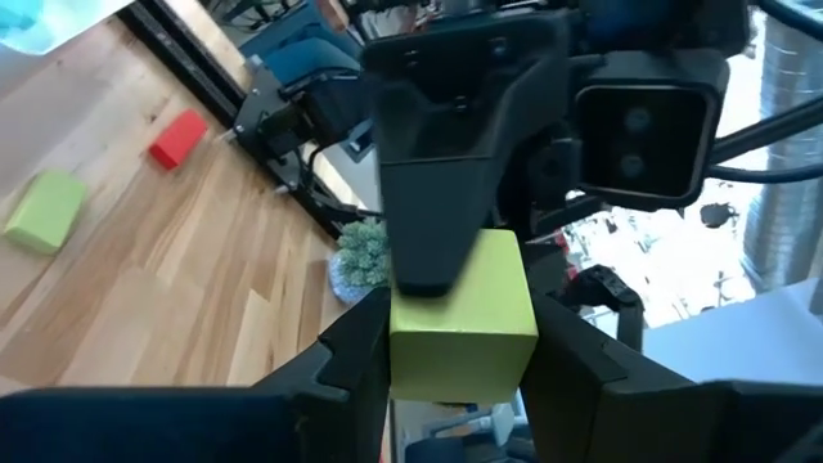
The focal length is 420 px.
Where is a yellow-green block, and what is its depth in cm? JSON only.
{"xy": [461, 335], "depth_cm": 8.2}
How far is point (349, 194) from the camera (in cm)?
75.6
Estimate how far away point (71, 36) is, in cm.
32.0
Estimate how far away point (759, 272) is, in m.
3.377
